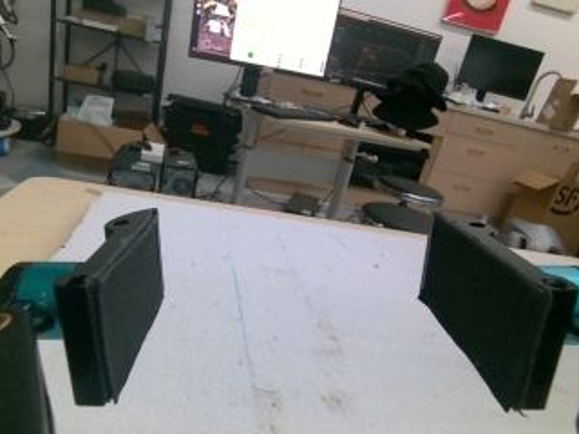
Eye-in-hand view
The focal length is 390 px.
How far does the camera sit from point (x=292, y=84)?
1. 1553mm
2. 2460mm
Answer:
2
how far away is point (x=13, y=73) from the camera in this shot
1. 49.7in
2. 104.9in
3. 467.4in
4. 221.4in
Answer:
2
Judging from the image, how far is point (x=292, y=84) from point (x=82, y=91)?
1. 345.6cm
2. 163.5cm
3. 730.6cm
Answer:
2
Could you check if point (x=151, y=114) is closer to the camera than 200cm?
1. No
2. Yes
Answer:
1
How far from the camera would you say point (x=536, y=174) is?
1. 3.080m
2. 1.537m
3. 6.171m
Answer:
1
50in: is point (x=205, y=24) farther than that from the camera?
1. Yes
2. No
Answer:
1
